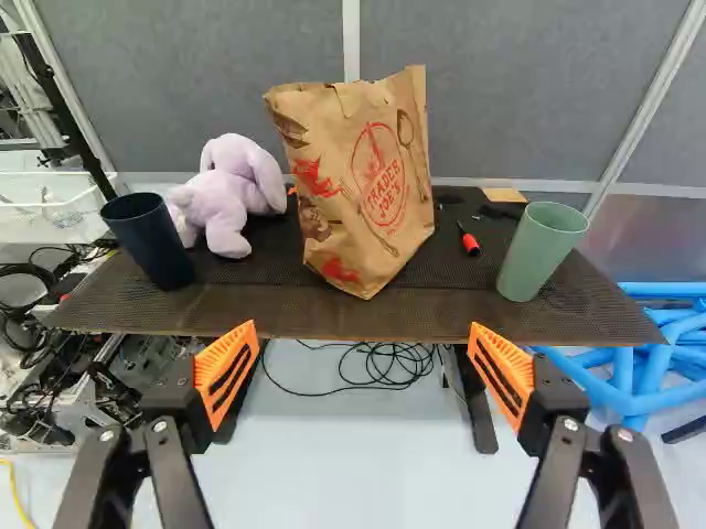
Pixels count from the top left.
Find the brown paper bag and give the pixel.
(359, 187)
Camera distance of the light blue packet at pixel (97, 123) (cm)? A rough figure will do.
Light blue packet not visible
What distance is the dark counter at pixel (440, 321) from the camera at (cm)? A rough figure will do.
47 cm
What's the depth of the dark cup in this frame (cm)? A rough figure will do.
45 cm
